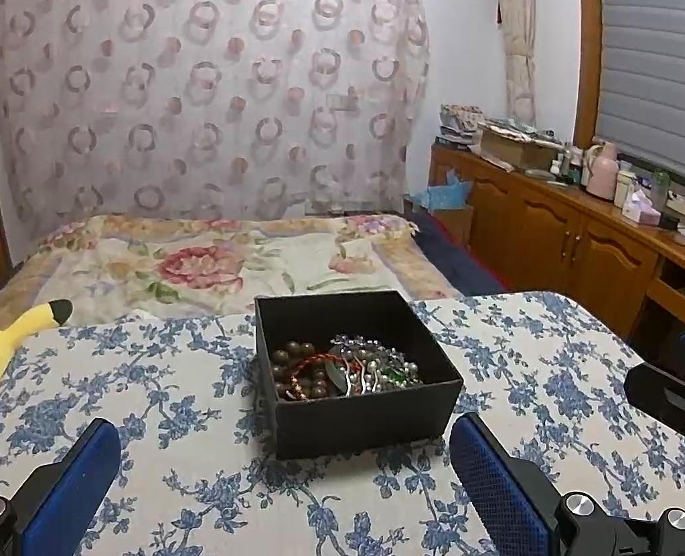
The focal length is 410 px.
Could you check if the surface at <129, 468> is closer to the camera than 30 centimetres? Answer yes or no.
yes
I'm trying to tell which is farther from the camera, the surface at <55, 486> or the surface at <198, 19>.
the surface at <198, 19>
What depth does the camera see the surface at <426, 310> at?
45.7 centimetres
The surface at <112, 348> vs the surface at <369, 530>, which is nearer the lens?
the surface at <369, 530>
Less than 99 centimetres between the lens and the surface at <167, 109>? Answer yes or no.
no
